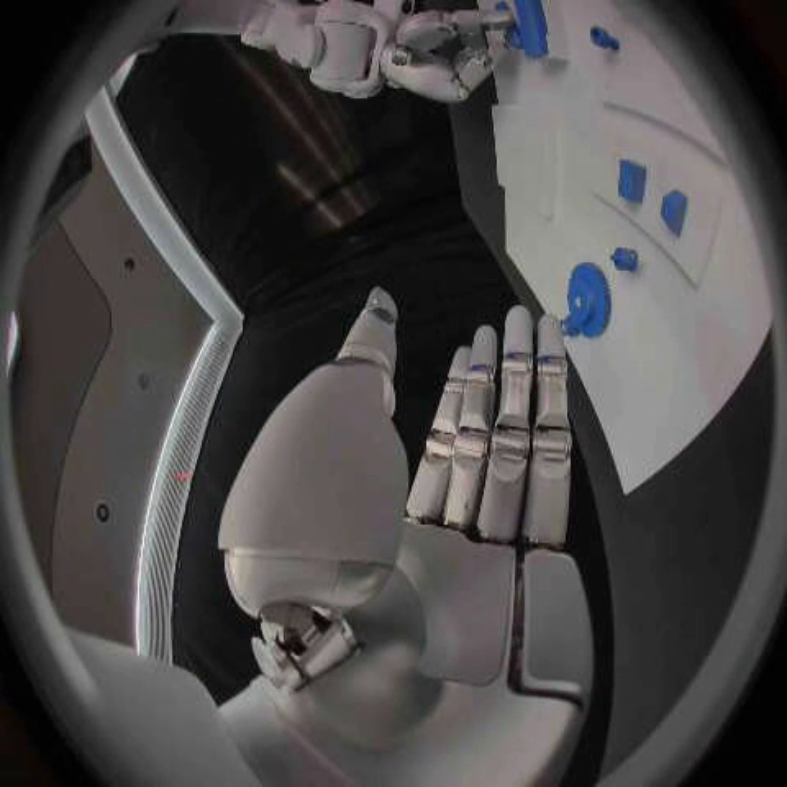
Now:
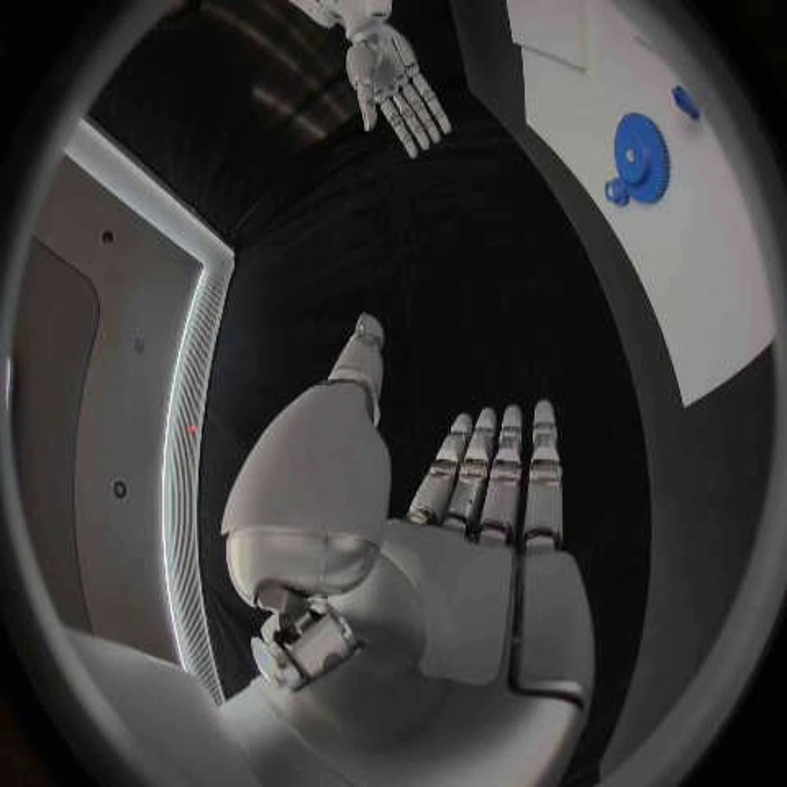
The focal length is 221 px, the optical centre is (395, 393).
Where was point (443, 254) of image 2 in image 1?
[435, 354]
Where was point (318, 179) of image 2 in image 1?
[328, 266]
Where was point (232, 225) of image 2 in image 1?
[245, 290]
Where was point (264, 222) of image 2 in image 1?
[275, 295]
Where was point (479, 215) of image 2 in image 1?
[469, 318]
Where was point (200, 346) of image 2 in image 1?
[200, 400]
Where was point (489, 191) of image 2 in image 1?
[479, 294]
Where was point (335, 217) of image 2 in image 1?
[340, 305]
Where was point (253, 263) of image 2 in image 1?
[260, 332]
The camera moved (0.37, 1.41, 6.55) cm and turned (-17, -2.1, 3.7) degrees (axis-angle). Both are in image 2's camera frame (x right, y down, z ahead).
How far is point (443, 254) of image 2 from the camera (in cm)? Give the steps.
Match in image 1: (435, 354)
Lens distortion: too large to triangulate
Depth ~ 74.1 cm
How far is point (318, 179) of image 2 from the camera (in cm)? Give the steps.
Match in image 1: (328, 266)
Lens distortion: too large to triangulate
Depth ~ 106.5 cm
